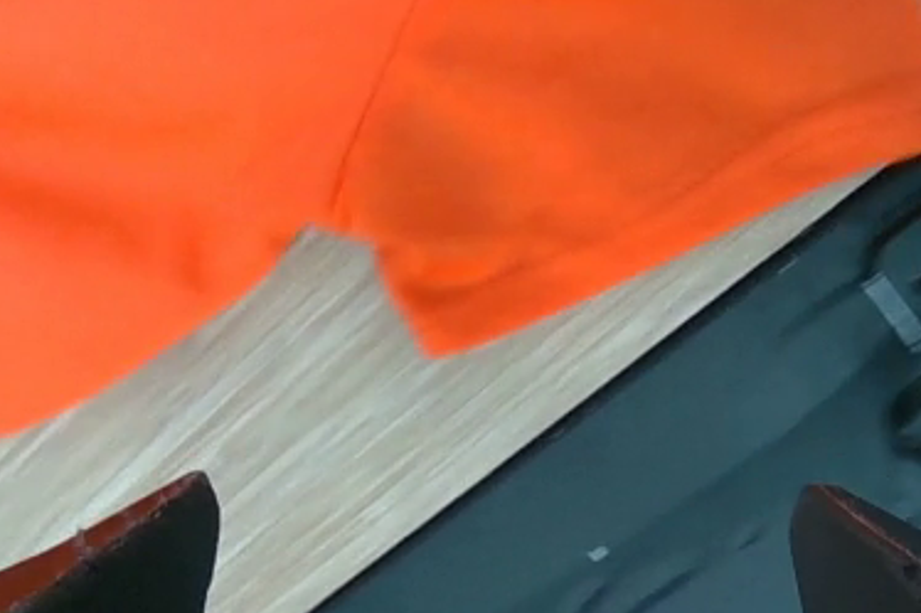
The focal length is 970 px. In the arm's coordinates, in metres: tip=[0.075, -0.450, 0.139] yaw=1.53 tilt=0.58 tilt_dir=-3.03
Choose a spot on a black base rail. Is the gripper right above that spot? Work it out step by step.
Black base rail: at (557, 601)
Going straight down, the gripper lands at: (561, 318)
Gap right in the picture ≈ 0.000 m
Gap up in the picture ≈ -0.089 m
Picture right, in the arm's axes = (cos(yaw), sin(yaw)) = (cos(1.53), sin(1.53)) = (0.041, 0.999)
Picture up, in the arm's axes = (-sin(yaw), cos(yaw)) = (-0.999, 0.041)
Move = gap right × picture right + gap up × picture up = 0.000 × (0.041, 0.999) + (-0.089) × (-0.999, 0.041) = (0.089, -0.004) m
Goal = tip + move = (0.075, -0.450) + (0.089, -0.004) = (0.164, -0.454) m
Length of the move = √(0.089² + (-0.004)²) = 0.089 m
Lined up (within 0.02 m)? 0.089 ≥ 0.02, so no
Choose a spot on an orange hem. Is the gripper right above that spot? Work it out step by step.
Orange hem: at (607, 183)
Going straight down, the gripper lands at: (561, 318)
Gap right in the picture ≈ 0.012 m
Gap up in the picture ≈ 0.037 m
Picture right, in the arm's axes = (cos(yaw), sin(yaw)) = (cos(1.53), sin(1.53)) = (0.041, 0.999)
Picture up, in the arm's axes = (-sin(yaw), cos(yaw)) = (-0.999, 0.041)
Move = gap right × picture right + gap up × picture up = 0.012 × (0.041, 0.999) + 0.037 × (-0.999, 0.041) = (-0.036, 0.014) m
Goal = tip + move = (0.075, -0.450) + (-0.036, 0.014) = (0.039, -0.436) m
Length of the move = √((-0.036)² + 0.014²) = 0.039 m
Lined up (within 0.02 m)? 0.039 ≥ 0.02, so no
